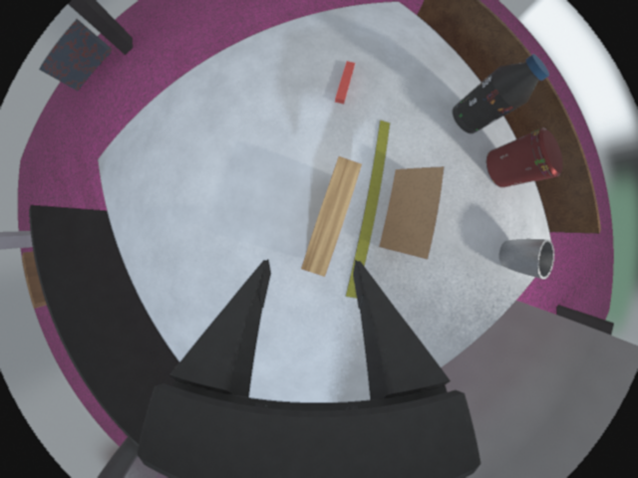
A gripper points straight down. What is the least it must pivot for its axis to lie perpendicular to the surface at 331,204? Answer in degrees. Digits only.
0
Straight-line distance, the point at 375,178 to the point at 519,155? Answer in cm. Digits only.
21.3
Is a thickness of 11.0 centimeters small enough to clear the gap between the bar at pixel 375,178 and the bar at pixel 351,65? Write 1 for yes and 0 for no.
0
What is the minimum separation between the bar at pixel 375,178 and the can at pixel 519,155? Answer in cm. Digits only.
17.3
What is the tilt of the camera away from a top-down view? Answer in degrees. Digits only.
2
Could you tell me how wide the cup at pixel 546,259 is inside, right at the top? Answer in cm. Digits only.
5.1
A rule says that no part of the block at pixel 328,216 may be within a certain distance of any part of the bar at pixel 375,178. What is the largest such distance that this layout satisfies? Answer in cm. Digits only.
2.5
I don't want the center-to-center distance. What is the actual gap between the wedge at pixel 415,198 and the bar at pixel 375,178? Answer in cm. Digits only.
1.3
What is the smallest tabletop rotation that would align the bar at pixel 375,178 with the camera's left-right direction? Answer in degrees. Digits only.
78
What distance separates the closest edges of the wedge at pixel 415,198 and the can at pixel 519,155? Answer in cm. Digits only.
13.4
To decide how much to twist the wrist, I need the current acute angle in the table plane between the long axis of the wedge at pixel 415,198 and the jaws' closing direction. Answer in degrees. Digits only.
77
